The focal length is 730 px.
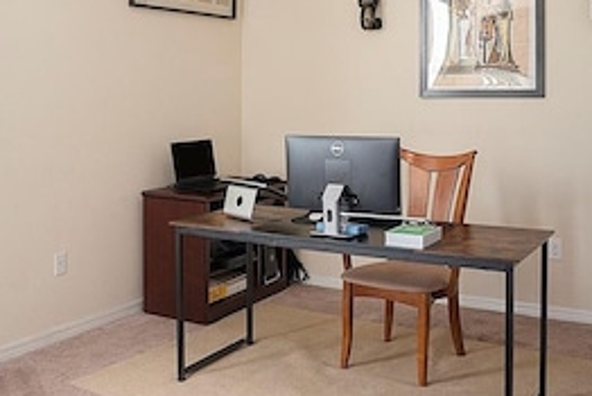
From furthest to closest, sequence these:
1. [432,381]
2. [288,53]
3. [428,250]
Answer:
1. [288,53]
2. [432,381]
3. [428,250]

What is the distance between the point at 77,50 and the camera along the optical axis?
3795mm

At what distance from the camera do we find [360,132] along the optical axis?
4522mm

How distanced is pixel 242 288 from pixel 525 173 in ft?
5.70

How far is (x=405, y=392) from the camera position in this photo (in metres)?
3.11

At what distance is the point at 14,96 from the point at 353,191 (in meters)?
1.74

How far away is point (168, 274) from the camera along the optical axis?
4125 mm

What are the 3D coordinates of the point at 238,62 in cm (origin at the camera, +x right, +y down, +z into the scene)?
(-39, -93, 492)

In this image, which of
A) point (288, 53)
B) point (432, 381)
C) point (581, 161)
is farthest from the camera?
point (288, 53)

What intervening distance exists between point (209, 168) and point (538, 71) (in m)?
2.04

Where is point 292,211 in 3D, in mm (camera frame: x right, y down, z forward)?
(-10, 55, 3506)

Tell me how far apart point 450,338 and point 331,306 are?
33.4 inches

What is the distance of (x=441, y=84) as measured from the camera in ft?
13.8

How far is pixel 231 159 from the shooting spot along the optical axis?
4.97 metres

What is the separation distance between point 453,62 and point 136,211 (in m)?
2.00

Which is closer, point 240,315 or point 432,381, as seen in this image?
point 432,381

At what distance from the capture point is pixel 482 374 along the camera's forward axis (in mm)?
3267

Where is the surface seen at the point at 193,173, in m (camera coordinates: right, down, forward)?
(-0.61, -0.16, 4.44)

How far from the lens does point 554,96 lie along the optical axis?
3.88m

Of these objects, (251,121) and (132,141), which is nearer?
(132,141)

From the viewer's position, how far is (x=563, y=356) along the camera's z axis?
3483 mm

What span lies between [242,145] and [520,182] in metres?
1.92

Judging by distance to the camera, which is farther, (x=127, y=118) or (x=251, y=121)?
(x=251, y=121)
